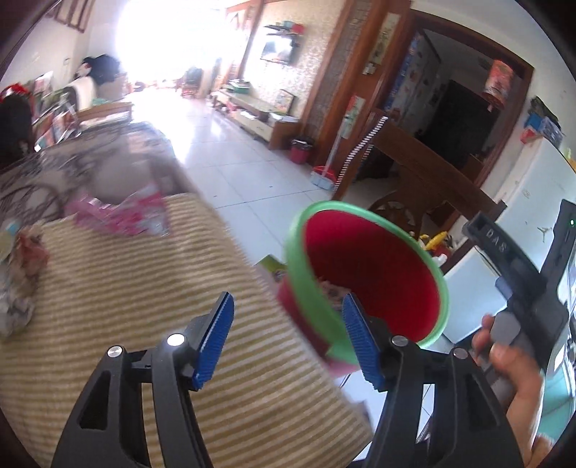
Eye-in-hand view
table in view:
true
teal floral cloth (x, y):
teal floral cloth not found
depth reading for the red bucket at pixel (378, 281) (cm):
38.3
